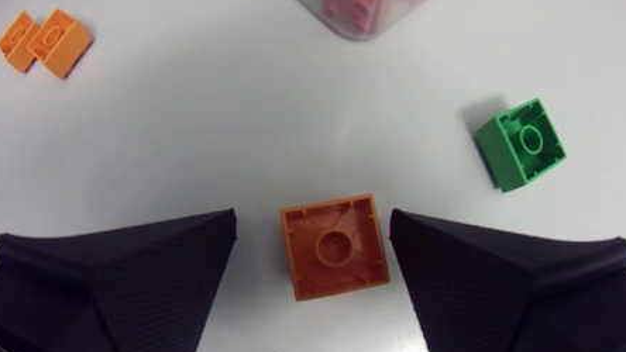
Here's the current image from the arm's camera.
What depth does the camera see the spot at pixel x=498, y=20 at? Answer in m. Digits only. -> 0.154
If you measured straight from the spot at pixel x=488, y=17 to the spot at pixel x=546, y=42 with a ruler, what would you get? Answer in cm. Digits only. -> 4.6
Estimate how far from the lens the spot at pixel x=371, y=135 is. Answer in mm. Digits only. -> 135
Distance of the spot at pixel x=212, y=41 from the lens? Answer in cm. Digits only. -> 14.6
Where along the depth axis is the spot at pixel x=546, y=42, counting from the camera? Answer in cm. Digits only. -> 15.2
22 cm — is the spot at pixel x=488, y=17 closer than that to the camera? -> yes
